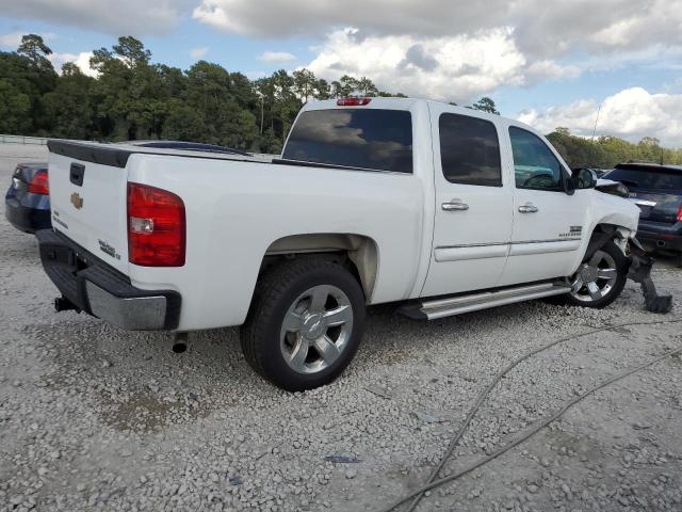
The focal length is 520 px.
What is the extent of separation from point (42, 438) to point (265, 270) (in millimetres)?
1503

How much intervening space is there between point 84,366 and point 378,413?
6.58 ft

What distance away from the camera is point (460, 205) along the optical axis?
3.87 meters

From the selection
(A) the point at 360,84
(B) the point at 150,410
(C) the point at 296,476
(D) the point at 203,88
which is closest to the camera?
(C) the point at 296,476

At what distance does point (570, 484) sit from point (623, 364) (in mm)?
2000

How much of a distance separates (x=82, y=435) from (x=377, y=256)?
6.59 feet

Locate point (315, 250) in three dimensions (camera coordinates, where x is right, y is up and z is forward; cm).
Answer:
(-16, 4, 343)

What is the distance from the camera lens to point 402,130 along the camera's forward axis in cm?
392

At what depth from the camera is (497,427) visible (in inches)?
124

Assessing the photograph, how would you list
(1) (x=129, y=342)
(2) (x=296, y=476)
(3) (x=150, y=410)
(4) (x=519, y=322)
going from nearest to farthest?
(2) (x=296, y=476), (3) (x=150, y=410), (1) (x=129, y=342), (4) (x=519, y=322)

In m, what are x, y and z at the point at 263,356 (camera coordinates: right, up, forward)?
(-0.46, -0.60, 3.10)

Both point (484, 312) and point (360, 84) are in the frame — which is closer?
point (484, 312)

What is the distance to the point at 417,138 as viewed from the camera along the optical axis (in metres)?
3.81

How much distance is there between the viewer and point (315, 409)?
3229 millimetres

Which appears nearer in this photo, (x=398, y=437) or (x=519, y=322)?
(x=398, y=437)

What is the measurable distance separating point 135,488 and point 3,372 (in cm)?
158

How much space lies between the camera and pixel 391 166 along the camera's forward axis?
3896mm

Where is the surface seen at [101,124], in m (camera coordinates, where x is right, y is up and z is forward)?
(-30.55, 16.81, 66.88)

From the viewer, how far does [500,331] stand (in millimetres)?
4887

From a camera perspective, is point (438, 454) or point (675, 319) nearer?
point (438, 454)

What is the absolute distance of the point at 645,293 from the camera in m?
5.94

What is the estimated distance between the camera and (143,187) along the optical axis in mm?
2541

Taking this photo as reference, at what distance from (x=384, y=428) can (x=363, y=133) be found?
2256 mm
